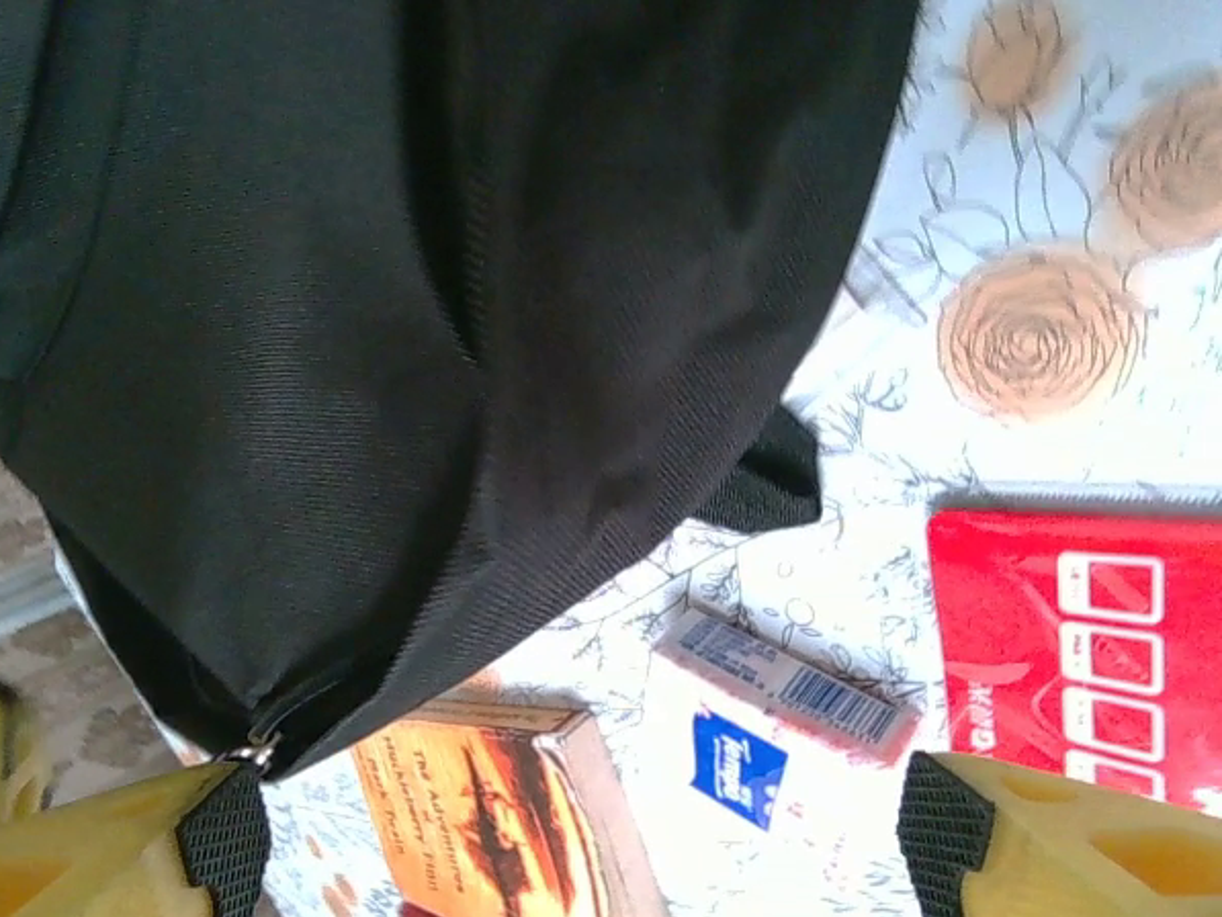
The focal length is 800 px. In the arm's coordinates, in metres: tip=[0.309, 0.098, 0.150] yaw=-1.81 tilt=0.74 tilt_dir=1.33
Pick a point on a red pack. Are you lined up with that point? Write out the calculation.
Red pack: pixel (1079, 619)
Spot straight below the gripper: (970, 454)
Offset right in the picture ≈ 0.031 m
Offset up in the picture ≈ -0.030 m
Picture right, in the arm's axes = (cos(yaw), sin(yaw)) = (cos(-1.81), sin(-1.81)) = (-0.237, -0.972)
Picture up, in the arm's axes = (-sin(yaw), cos(yaw)) = (0.972, -0.237)
Move = offset right × picture right + offset up × picture up = 0.031 × (-0.237, -0.972) + (-0.030) × (0.972, -0.237) = (-0.037, -0.023) m
Goal = tip + move = (0.309, 0.098) + (-0.037, -0.023) = (0.272, 0.075) m
Length of the move = √((-0.037)² + (-0.023)²) = 0.044 m
Lined up (within 0.02 m)? 0.044 ≥ 0.02, so no
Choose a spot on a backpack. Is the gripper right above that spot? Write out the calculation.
Backpack: pixel (306, 414)
Spot straight below the gripper: (970, 454)
Offset right in the picture ≈ -0.096 m
Offset up in the picture ≈ 0.018 m
Picture right, in the arm's axes = (cos(yaw), sin(yaw)) = (cos(-1.81), sin(-1.81)) = (-0.237, -0.972)
Picture up, in the arm's axes = (-sin(yaw), cos(yaw)) = (0.972, -0.237)
Move = offset right × picture right + offset up × picture up = -0.096 × (-0.237, -0.972) + 0.018 × (0.972, -0.237) = (0.040, 0.089) m
Goal = tip + move = (0.309, 0.098) + (0.040, 0.089) = (0.349, 0.187) m
Length of the move = √(0.040² + 0.089²) = 0.098 m
Lined up (within 0.02 m)? 0.098 ≥ 0.02, so no
